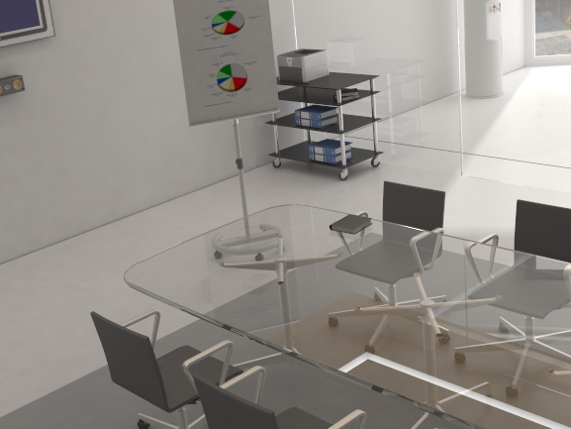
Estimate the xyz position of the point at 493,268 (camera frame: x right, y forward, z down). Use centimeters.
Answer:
(96, 416, 25)

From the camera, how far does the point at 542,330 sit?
3577mm

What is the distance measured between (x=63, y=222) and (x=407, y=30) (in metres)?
3.39

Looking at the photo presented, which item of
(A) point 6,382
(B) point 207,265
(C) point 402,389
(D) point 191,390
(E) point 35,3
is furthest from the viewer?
(E) point 35,3

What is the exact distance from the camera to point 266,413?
9.94 feet

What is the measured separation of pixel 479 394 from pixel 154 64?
16.7 feet

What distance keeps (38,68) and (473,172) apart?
3767 millimetres

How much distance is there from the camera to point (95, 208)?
7.36 meters

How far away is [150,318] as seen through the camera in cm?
564

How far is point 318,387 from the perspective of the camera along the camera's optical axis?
4.68 metres

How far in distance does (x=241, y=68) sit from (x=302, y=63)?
199 centimetres

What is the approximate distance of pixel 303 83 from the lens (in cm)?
804

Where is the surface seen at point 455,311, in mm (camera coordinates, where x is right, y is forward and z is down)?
(716, 3792, 409)

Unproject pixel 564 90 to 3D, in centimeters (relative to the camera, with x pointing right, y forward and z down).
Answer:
(213, 689, -95)

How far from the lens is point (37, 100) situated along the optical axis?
6.78 meters

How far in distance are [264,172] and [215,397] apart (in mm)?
5319

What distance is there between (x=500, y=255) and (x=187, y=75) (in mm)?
2652

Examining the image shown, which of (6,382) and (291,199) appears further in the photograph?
(291,199)

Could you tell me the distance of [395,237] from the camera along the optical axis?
15.2 ft

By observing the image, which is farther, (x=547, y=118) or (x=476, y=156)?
(x=476, y=156)

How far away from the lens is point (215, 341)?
5265 millimetres

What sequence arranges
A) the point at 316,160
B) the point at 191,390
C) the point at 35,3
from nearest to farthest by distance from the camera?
the point at 191,390
the point at 35,3
the point at 316,160

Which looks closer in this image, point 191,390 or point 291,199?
point 191,390
